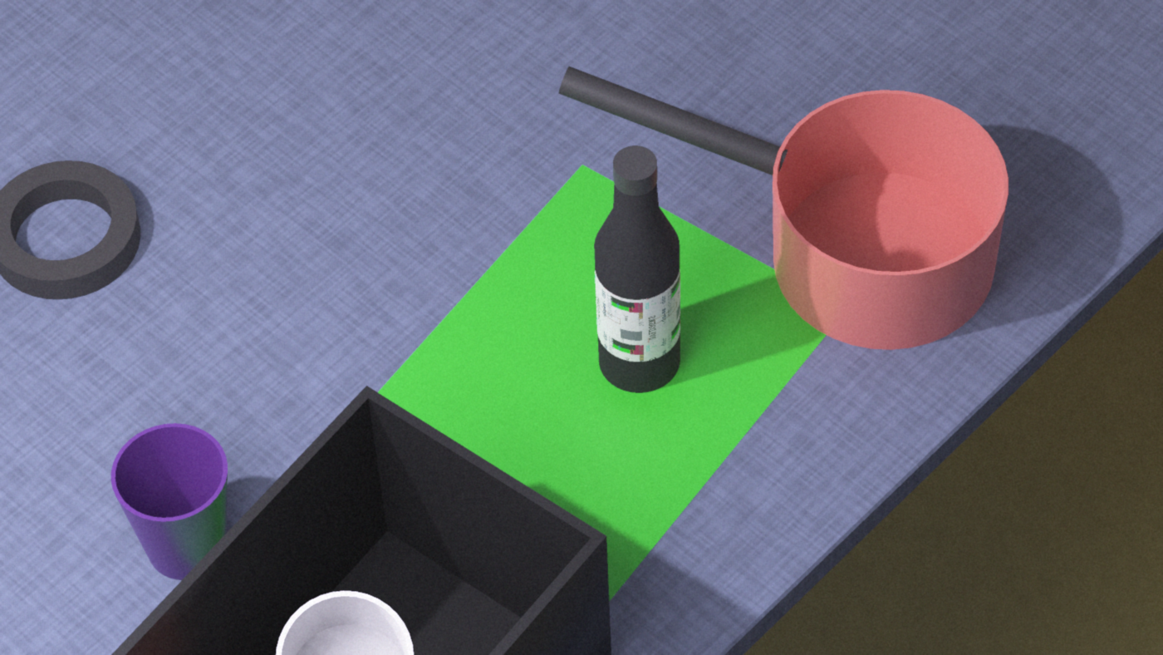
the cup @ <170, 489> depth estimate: 7 feet
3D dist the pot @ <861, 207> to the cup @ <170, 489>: 2 feet
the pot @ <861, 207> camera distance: 8 feet
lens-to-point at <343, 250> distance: 8 feet
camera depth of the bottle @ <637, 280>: 7 feet
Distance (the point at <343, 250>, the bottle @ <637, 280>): 1 foot
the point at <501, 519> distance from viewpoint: 7 feet
